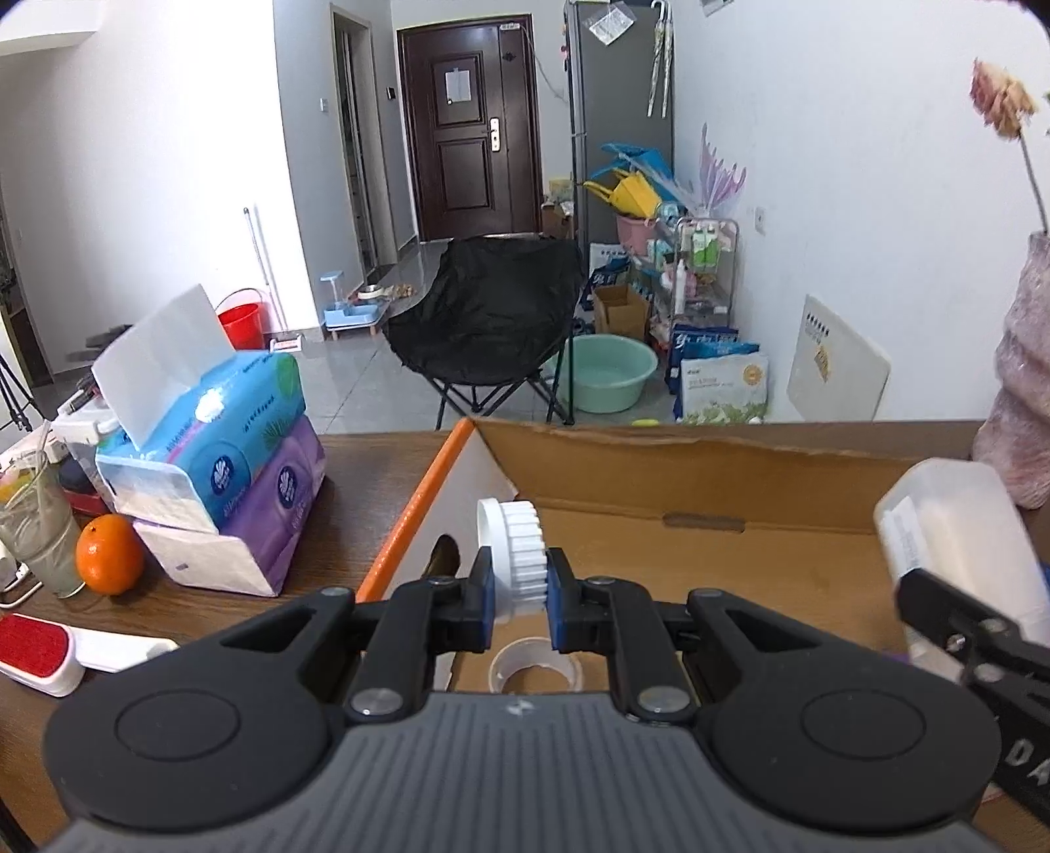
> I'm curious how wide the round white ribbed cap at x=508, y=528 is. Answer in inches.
0.6
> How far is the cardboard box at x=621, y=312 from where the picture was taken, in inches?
78.5
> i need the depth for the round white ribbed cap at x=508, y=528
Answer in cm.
13.6
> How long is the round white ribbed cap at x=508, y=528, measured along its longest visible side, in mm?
33
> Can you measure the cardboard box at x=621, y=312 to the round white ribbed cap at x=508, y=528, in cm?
198.3
